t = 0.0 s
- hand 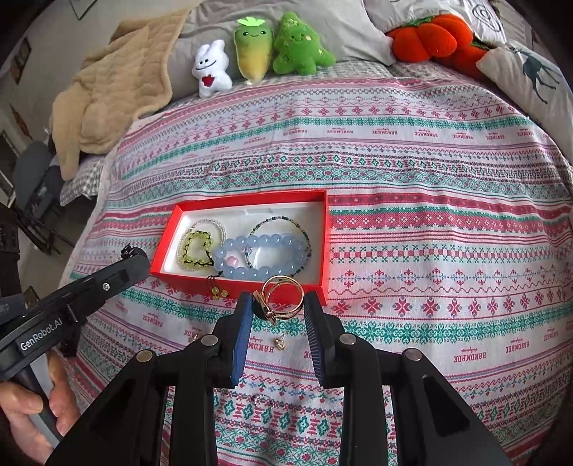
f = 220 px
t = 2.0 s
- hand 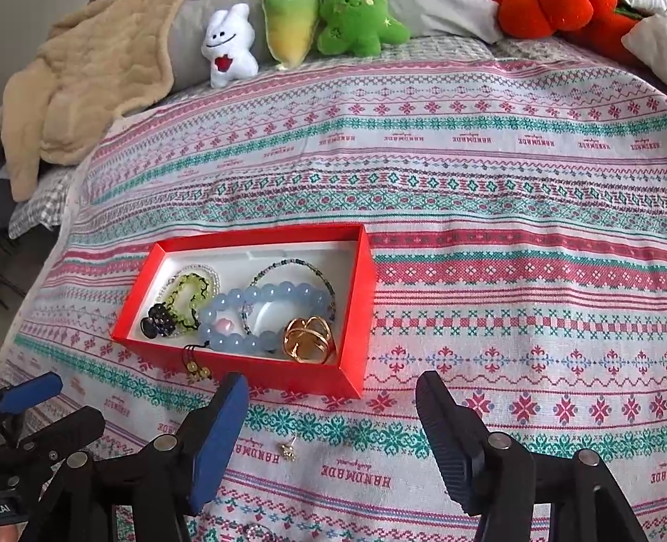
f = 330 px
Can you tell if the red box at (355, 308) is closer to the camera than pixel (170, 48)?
yes
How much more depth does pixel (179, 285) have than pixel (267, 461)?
5.6 centimeters
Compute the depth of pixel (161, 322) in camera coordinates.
20.2 centimeters
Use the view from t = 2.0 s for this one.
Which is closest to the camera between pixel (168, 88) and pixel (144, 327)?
pixel (144, 327)
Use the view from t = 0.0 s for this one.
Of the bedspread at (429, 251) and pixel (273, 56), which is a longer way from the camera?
pixel (273, 56)
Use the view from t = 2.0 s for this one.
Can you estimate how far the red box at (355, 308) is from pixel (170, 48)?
82.4 centimeters
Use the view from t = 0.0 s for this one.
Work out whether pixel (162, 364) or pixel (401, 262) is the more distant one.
pixel (401, 262)
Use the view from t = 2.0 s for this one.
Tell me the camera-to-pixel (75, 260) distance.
36.2 centimeters
